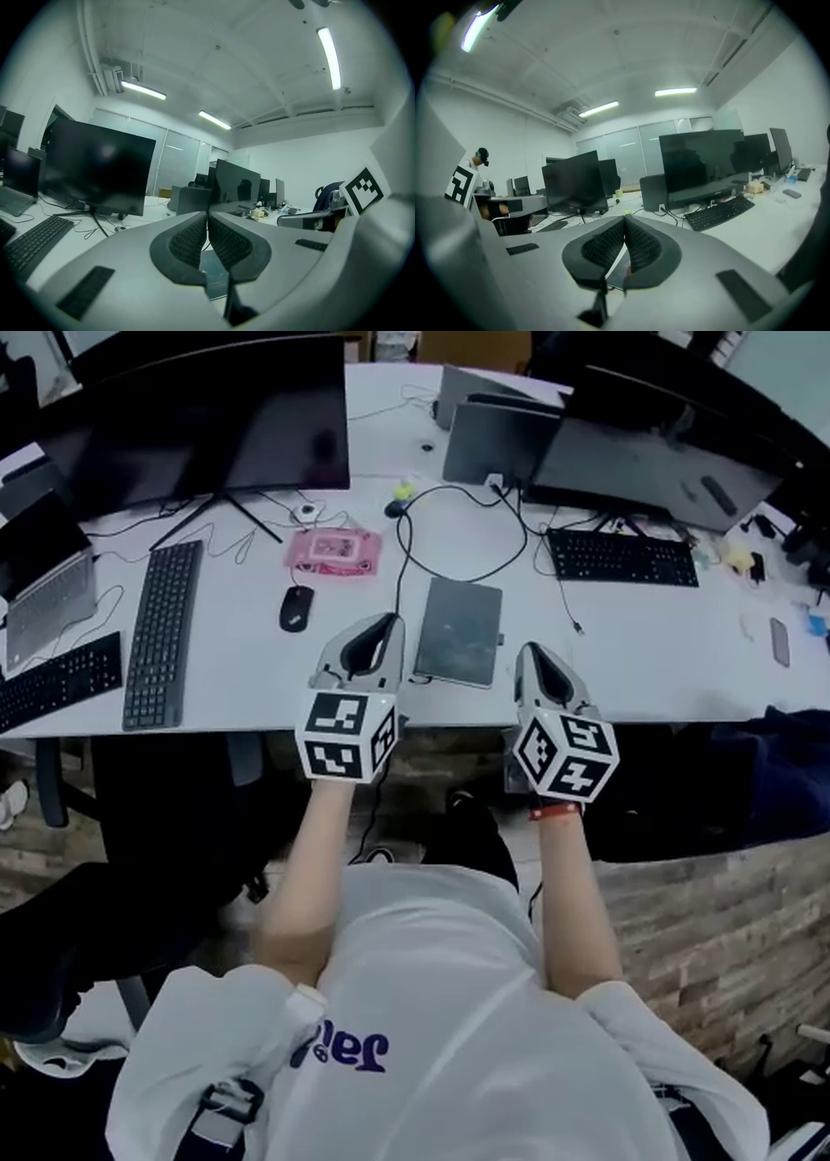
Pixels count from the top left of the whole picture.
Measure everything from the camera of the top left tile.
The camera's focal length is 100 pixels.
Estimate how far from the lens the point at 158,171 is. 9.3 ft
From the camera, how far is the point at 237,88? 8.1 ft
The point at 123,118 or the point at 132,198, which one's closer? the point at 132,198
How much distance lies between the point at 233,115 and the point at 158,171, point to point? 11.5 ft
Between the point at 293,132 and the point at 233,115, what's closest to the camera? the point at 293,132
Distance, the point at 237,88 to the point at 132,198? 11.2 ft
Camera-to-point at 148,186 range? 8.7 ft
